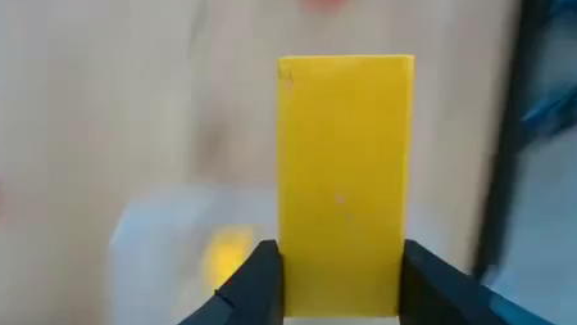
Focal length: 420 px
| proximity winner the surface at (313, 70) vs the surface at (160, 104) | The surface at (313, 70) |
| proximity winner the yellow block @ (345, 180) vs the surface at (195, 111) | The yellow block @ (345, 180) |
